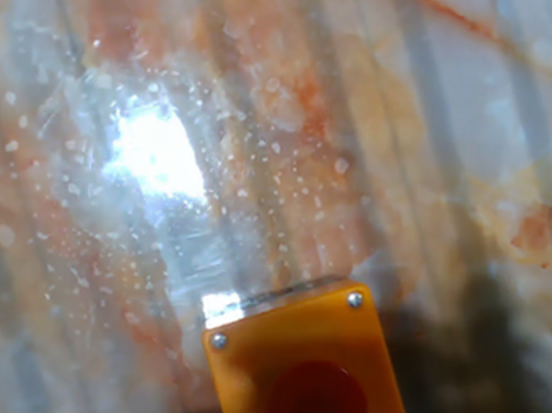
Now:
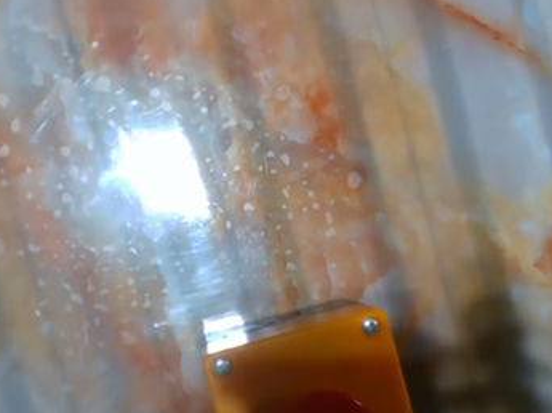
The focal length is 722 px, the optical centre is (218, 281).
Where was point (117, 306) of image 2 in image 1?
[121, 289]
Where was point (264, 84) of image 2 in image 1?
[255, 77]
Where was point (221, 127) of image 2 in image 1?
[215, 118]
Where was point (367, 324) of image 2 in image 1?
[352, 297]
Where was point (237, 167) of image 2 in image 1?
[231, 156]
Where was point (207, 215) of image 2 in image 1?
[204, 201]
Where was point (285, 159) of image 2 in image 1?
[276, 147]
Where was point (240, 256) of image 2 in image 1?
[235, 240]
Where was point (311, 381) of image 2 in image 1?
[301, 352]
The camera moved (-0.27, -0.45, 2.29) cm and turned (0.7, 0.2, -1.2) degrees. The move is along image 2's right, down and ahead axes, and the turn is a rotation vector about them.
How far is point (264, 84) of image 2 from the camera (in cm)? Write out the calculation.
Same point in image 1: (255, 77)
Lens distortion: small
Without the rotation = (255, 77) rotated by (-0.7, -0.2, 1.2) degrees = (257, 87)
Disparity in x = 257 − 264 = -7 px, too small to triangulate
Estimated depth ≈ 32.7 cm
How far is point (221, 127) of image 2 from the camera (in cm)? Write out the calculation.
Same point in image 1: (215, 118)
Lens distortion: small
Without the rotation = (215, 118) rotated by (-0.7, -0.2, 1.2) degrees = (216, 127)
Disparity in x = 216 − 221 = -5 px, too small to triangulate
Estimated depth ≈ 32.8 cm
